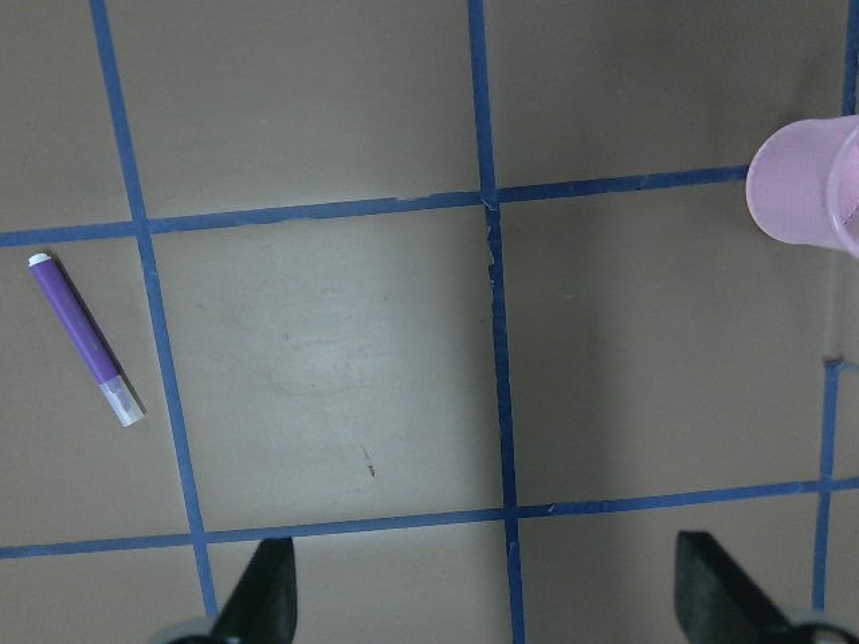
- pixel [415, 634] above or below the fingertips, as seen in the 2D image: Below.
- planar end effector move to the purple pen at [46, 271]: 279 mm left, 63 mm up.
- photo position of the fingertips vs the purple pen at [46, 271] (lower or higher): Lower.
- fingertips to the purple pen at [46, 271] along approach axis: 271 mm.
